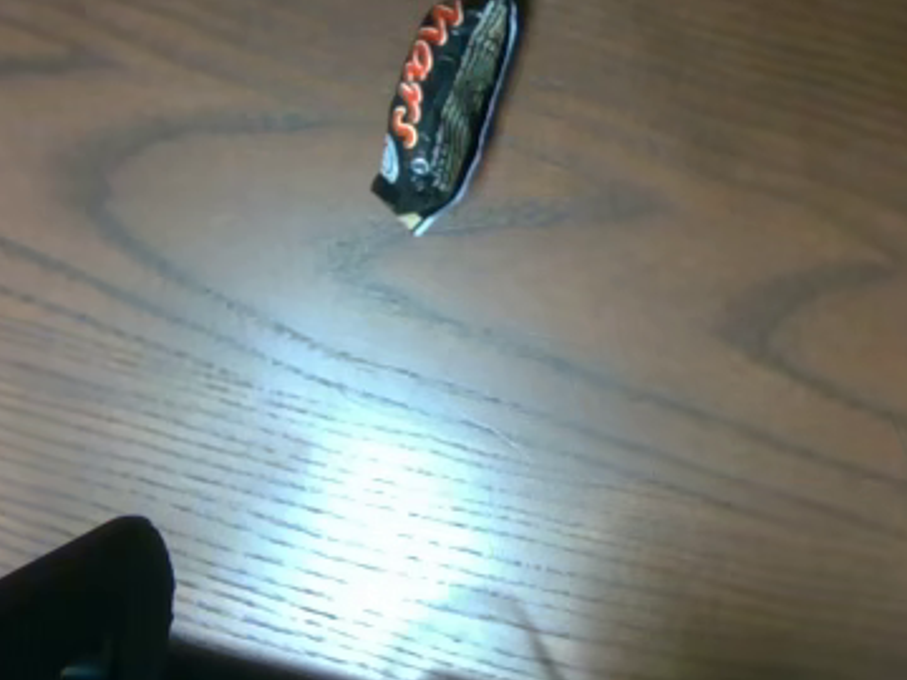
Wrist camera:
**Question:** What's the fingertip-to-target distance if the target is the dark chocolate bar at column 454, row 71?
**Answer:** 18.5 cm.

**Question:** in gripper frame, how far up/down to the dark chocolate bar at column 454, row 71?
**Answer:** 2.7 cm up.

